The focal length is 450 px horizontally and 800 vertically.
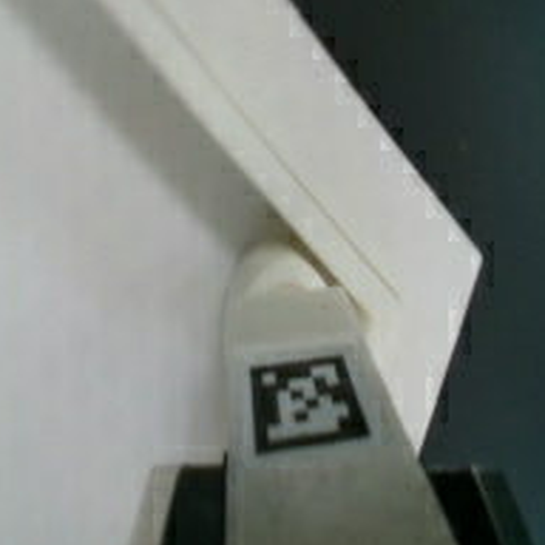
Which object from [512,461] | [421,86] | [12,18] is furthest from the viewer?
[512,461]

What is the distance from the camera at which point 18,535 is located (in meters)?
0.14

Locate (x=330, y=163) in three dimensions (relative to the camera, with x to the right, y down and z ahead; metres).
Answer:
(0.016, -0.017, 0.122)

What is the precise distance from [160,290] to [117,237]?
0.02 m

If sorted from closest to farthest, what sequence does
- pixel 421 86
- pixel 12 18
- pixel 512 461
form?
pixel 12 18 → pixel 421 86 → pixel 512 461

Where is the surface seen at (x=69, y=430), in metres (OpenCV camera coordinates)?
(-0.062, 0.027, 0.143)

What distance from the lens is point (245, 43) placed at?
4.54 inches

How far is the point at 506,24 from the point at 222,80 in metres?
0.11

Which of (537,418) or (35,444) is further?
(537,418)

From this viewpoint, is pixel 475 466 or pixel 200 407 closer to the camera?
pixel 200 407

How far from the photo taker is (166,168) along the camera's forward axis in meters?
0.14

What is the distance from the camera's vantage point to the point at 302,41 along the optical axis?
11.8cm

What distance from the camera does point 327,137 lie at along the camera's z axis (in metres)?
0.12

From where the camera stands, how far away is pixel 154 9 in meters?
0.11

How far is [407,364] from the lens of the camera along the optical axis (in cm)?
13.2

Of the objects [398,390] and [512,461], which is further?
[512,461]

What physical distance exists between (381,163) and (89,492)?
0.350 ft

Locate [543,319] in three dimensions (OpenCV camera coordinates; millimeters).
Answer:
(107, 10, 174)

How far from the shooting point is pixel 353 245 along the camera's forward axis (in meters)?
0.13

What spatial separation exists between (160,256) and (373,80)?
78 mm

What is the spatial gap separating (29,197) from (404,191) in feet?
0.36

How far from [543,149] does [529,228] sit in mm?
18

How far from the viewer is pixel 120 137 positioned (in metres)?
0.14
